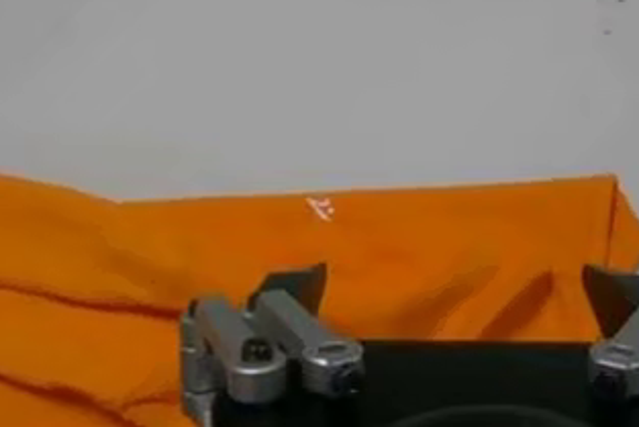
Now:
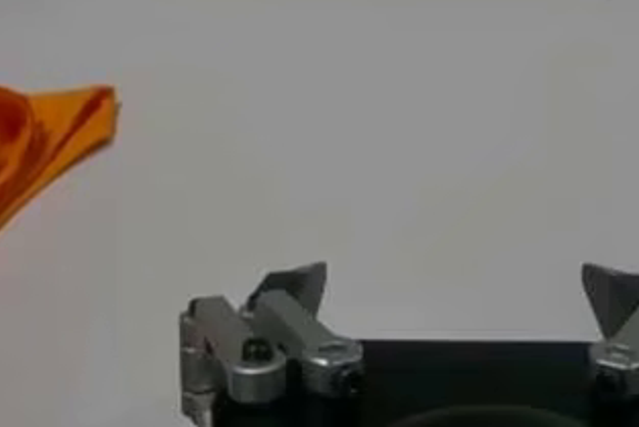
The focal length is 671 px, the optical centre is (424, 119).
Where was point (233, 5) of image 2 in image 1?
[239, 19]
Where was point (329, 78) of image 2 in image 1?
[326, 103]
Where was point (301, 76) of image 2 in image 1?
[299, 99]
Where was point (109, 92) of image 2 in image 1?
hidden
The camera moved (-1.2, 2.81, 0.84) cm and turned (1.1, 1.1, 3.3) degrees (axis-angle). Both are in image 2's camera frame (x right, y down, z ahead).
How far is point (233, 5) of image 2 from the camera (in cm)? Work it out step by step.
Match in image 1: (239, 19)
Lens distortion: small
Corrected for the turn = (239, 19) rotated by (-1.1, -1.1, -3.3) degrees = (220, 43)
Shift in y = 43 - 5 = 38 px
Pixels from centre = 43 - 119 = -76 px
Depth = (focal length * move down - pixels from centre * move ahead) / shift = (671 * 2.81 - (-76) * 0.84) / 38 = (1885.51 - (-63.84)) / 38 = 1949.35 / 38 = 51.3 cm
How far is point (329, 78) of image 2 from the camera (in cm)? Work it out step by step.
Match in image 1: (326, 103)
Lens distortion: small
Corrected for the turn = (326, 103) rotated by (-1.1, -1.1, -3.3) degrees = (312, 122)
Shift in y = 122 - 78 = 44 px
Pixels from centre = 122 - 119 = 3 px
Depth = (focal length * move down - pixels from centre * move ahead) / shift = (671 * 2.81 - 3 * 0.84) / 44 = (1885.51 - 2.52) / 44 = 1882.99 / 44 = 42.8 cm
